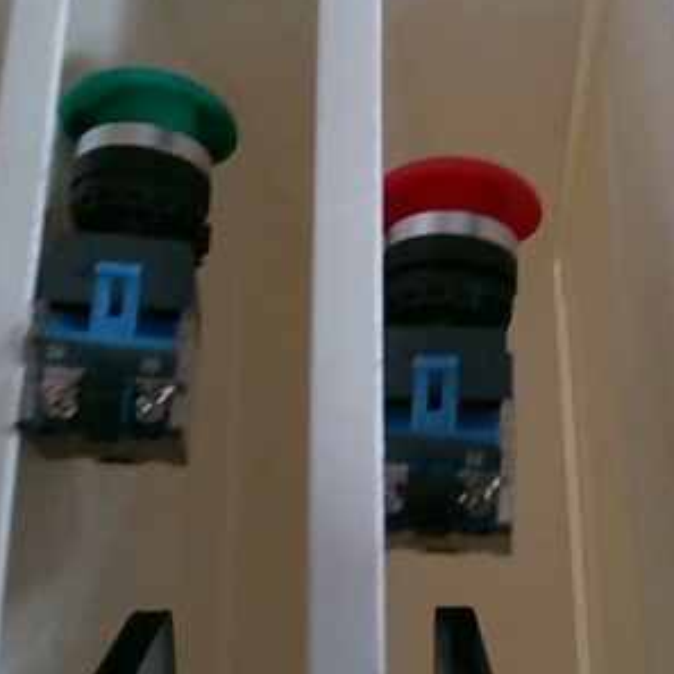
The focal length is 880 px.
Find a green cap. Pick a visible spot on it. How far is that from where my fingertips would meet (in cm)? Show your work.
Where the fingertips would meet: at (305, 655), depth ≈ 16.4 cm
Green cap: at (123, 96), depth ≈ 17.9 cm
Forward = object depth - fingertip depth = 17.9 - 16.4 = 1.5 cm
Right of the fingertips ≈ -3.8 cm
Down from the fingertips ≈ -10.9 cm
Total distance = √(forward² + right² + down²) = √(1.5² + (-3.8)² + (-10.9)²) = 11.6 cm
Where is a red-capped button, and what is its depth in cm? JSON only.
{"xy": [477, 187], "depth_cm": 17.7}
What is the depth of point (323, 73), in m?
0.17
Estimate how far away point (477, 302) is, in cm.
17.2
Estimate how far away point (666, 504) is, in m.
0.17
